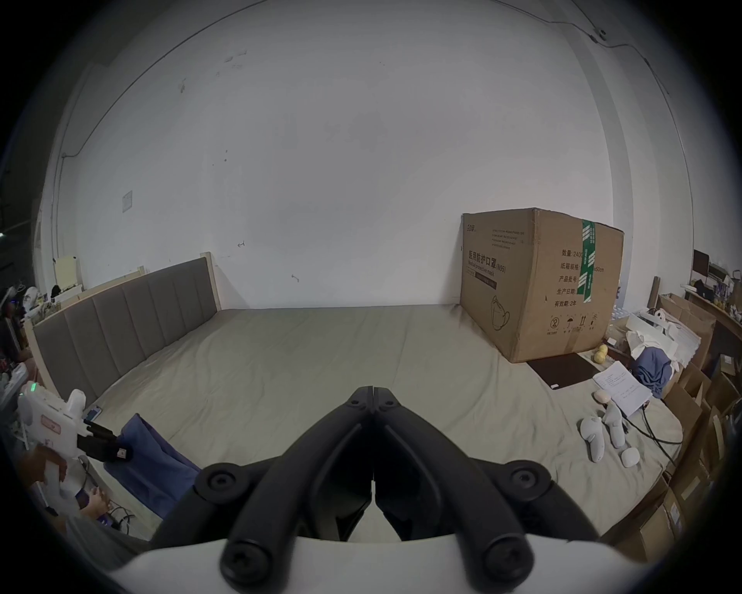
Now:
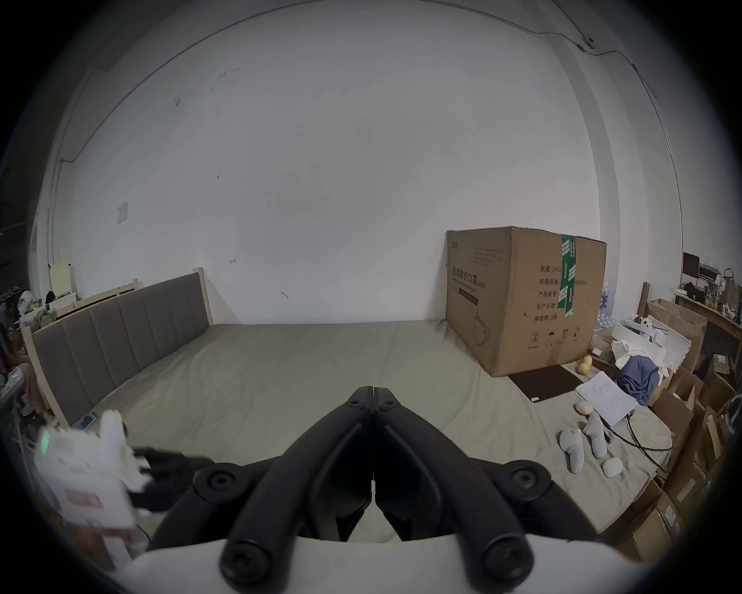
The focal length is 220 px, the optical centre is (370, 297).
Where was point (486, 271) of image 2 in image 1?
[505, 254]
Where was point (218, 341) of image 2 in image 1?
[227, 326]
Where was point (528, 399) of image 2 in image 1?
[548, 386]
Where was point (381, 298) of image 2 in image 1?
[394, 281]
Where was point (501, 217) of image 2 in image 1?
[516, 201]
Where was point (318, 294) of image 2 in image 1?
[329, 277]
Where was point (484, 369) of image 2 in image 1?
[503, 354]
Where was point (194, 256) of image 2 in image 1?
[200, 241]
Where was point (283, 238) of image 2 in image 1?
[293, 220]
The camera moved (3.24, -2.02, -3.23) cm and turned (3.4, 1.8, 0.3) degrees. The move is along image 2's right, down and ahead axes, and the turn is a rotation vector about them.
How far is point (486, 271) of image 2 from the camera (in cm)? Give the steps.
Match in image 1: (505, 254)
Lens distortion: too large to triangulate
Estimated depth: about 72.4 cm
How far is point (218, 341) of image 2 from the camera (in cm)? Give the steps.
Match in image 1: (227, 326)
Lens distortion: too large to triangulate
Estimated depth: about 97.9 cm
